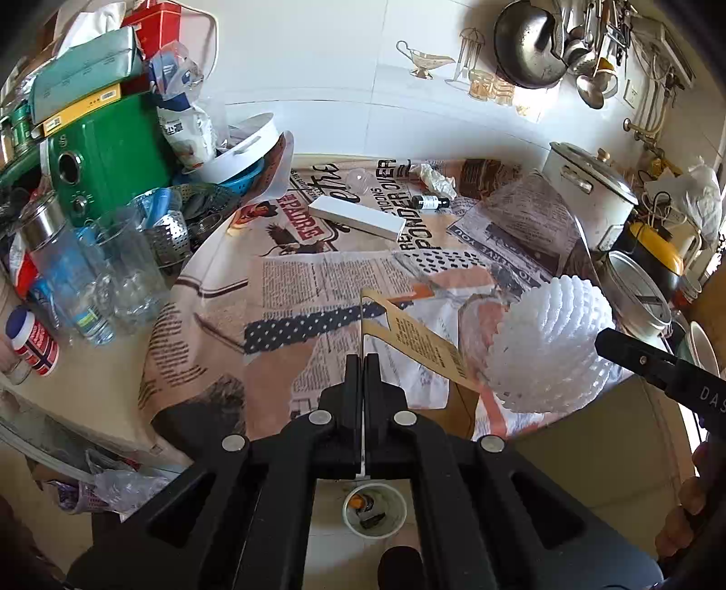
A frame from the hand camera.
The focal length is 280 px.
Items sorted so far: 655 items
Q1. Give me the direct distance from the newspaper-covered table at (290, 282) to the point at (384, 123). Report lengths in mm. Return JSON.
A1. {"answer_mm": 399}

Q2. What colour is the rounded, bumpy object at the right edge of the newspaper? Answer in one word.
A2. White

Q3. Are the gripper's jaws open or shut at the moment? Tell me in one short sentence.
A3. The gripper looks closed, with its two dark fingers meeting in the middle.

Q4. Say the depth of the white box at (356, 218). Report lengths in mm. Return JSON.
A4. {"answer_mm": 416}

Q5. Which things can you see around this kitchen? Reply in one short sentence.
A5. I can see newspapers, a white box, a small dark bottle, glass jugs, a lidded pot, a hanging pan and ladles.

Q6. Please report the distance between the lens and the point at (537, 376). Report lengths in mm. Return JSON.
A6. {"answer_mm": 136}

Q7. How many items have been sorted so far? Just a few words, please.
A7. 655 items

